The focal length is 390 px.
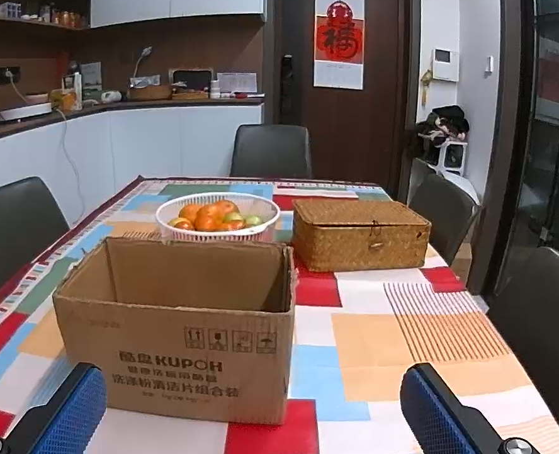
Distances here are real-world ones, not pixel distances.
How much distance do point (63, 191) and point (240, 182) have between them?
90.9 centimetres

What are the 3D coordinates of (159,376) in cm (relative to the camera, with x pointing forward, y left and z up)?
(34.7, 11.6, -14.5)

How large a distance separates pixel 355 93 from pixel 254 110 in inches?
31.73

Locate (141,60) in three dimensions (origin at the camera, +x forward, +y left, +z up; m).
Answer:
(2.202, 0.858, 1.077)

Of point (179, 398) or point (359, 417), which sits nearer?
point (179, 398)

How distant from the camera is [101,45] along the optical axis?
84.98 inches

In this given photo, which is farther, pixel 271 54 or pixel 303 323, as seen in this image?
pixel 271 54

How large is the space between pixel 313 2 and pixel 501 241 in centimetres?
188.0

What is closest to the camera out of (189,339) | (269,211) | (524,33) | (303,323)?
(189,339)

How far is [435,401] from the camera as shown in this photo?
8.9 cm

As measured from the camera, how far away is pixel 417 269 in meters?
0.74

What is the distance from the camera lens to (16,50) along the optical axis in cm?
158.3

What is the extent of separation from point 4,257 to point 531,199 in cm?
216.5

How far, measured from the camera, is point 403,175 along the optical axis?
251.5 cm

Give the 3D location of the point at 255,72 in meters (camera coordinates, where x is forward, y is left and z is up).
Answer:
(2.249, 0.137, 0.947)

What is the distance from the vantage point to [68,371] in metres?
0.42

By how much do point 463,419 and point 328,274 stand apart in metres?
0.63

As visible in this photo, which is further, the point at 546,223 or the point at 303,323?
the point at 546,223

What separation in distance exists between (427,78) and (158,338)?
2441 mm

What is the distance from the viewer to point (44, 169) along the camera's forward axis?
1.43 meters

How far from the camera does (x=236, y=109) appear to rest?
2.07 metres

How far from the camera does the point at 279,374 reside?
34.1cm

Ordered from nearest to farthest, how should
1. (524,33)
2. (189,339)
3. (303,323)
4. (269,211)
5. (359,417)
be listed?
(189,339) < (359,417) < (303,323) < (269,211) < (524,33)
